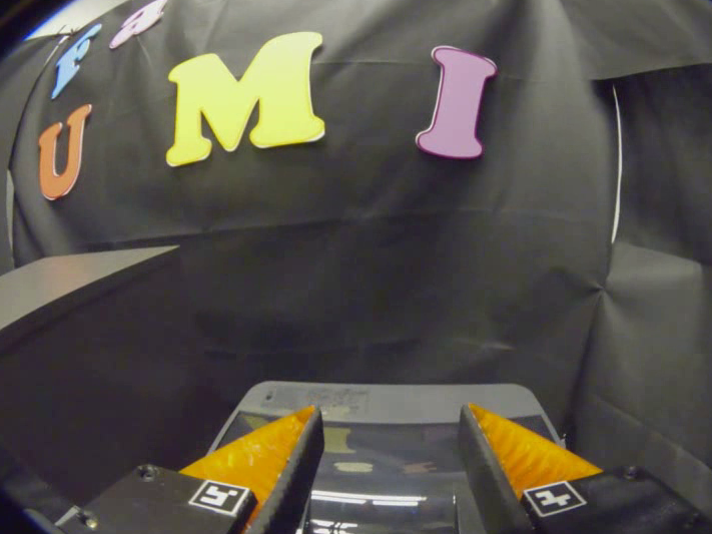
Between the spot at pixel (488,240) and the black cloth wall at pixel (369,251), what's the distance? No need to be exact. 20 cm
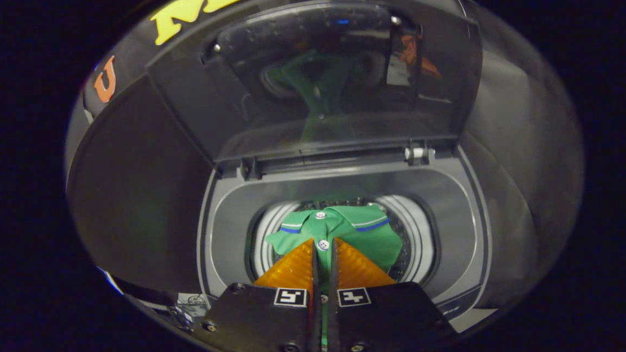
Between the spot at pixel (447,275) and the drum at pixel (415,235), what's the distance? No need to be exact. 9 cm
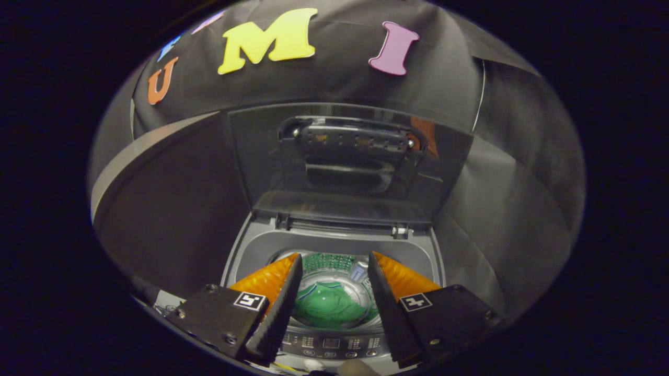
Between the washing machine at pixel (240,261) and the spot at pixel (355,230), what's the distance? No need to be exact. 22 cm
